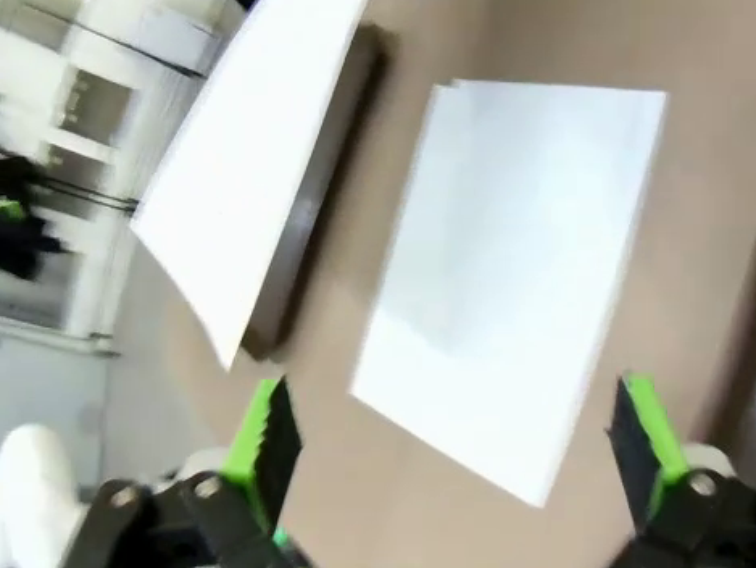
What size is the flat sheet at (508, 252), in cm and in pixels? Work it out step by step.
Actual size ≈ 29.9 cm
Endpoints: (450, 457), (556, 86)
Size in pixels = √((556 - 450)² + (457 - 86)²) = 386 px
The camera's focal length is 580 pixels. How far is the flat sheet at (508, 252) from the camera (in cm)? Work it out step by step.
Distance = focal length × actual size / size in pixels = 580 × 29.9 / 386 = 44.9 cm
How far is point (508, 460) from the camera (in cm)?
38.4
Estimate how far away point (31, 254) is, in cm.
327.8
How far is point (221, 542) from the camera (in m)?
0.077
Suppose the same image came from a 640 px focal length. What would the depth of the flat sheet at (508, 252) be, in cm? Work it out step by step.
Distance = focal length × actual size / size in pixels = 640 × 29.9 / 386 = 49.6 cm
